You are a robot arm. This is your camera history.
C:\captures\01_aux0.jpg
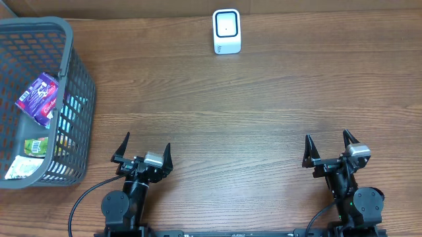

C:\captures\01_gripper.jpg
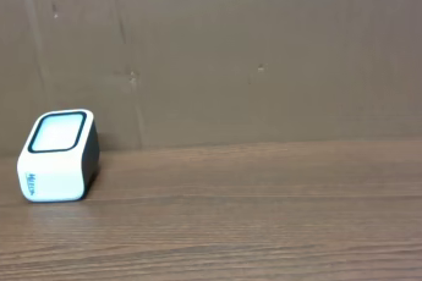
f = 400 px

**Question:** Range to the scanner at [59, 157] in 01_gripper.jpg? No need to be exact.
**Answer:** 512 mm

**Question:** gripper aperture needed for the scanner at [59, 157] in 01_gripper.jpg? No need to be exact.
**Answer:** 108 mm

